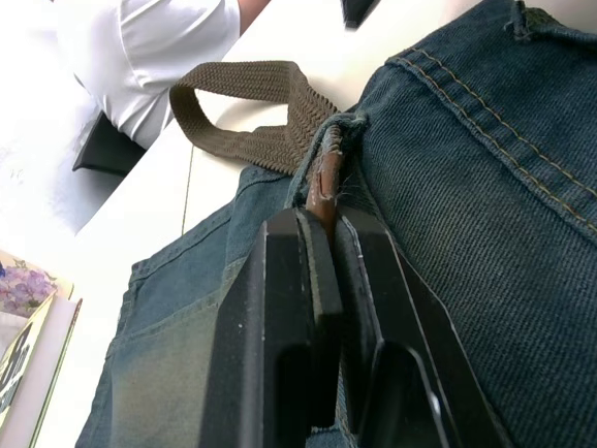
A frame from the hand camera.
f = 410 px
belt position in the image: x=269, y=112
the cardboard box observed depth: not in the image
